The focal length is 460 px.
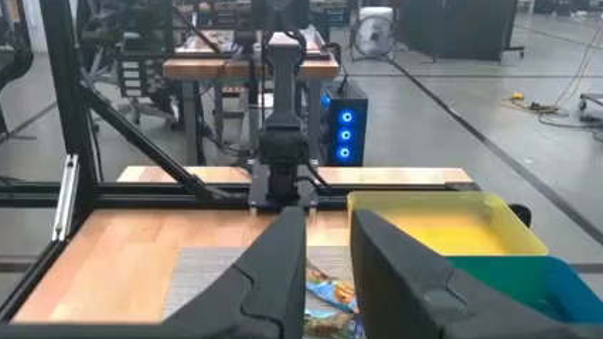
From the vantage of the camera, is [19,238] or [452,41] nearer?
[19,238]

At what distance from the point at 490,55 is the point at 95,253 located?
5.531 m

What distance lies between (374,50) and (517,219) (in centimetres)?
512.5

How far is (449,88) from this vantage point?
4.734 meters

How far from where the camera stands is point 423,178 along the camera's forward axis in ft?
3.253

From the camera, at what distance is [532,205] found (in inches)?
104.30

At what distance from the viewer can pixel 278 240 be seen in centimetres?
8.5

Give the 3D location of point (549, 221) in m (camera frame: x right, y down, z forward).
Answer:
(1.317, 0.273, 2.497)

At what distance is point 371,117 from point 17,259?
2.795m

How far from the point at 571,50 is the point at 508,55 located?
0.658 metres

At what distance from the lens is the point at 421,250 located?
0.082 metres

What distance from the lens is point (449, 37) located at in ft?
17.675

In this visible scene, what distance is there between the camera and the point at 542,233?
2.394 meters

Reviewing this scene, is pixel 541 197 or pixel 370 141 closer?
pixel 541 197

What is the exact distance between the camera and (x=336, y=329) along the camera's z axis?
56.1cm

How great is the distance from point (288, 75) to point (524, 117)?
12.434 ft

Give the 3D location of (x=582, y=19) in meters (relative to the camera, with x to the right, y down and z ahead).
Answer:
(3.386, -1.821, 5.613)

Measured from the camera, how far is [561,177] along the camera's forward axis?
2997mm

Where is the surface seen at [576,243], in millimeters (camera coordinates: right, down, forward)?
(1349, 364, 2311)

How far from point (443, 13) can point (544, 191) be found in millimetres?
3135

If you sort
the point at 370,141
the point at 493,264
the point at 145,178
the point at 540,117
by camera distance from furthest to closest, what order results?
the point at 540,117, the point at 370,141, the point at 145,178, the point at 493,264

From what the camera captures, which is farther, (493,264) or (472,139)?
(472,139)

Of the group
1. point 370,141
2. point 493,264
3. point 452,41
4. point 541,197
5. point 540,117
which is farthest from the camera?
point 452,41
